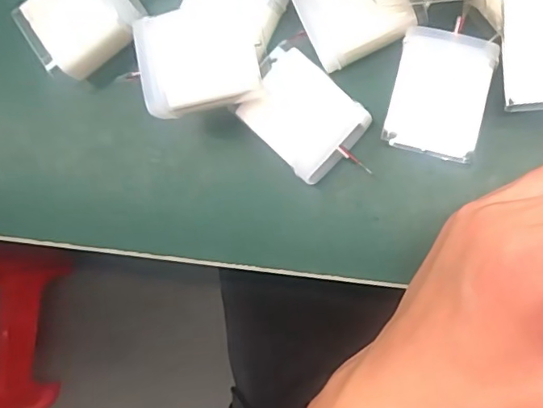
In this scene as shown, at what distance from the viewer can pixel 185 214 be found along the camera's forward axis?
0.895 ft

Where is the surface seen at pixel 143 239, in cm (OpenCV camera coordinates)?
(-6.0, 1.8, 27.7)

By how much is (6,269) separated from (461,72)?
97.6 centimetres

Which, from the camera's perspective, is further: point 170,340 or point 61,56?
point 170,340

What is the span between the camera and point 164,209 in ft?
0.905

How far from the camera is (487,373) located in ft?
0.565

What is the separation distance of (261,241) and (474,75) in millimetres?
124

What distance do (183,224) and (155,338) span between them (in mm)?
908

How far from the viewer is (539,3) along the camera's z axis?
194 millimetres

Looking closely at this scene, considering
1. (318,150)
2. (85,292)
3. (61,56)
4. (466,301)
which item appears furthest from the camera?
(85,292)

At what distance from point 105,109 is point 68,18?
0.043 meters

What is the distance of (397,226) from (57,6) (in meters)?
0.186

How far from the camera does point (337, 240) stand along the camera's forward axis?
247mm

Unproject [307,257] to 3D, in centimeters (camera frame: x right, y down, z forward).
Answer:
(1.8, 2.5, 25.1)

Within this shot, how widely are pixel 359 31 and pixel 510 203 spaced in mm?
103

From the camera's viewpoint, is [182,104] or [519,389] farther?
[182,104]

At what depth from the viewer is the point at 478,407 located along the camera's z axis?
6.96 inches

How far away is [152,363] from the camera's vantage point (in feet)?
3.670

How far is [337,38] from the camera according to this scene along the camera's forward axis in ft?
0.770

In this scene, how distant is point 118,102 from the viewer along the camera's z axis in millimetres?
288

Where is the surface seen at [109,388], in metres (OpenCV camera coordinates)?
(-0.307, 0.361, 1.101)

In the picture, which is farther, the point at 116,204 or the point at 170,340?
the point at 170,340

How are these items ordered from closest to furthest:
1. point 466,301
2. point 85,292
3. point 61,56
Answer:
1. point 466,301
2. point 61,56
3. point 85,292
